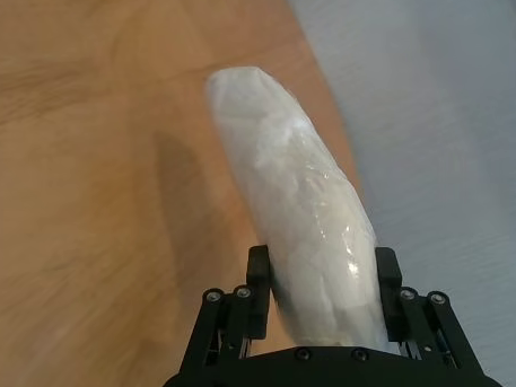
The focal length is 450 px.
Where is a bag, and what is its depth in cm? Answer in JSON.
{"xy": [293, 201], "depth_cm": 16.5}
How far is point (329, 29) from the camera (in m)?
0.523
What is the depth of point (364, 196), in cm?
52.0
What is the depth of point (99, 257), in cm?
16.9
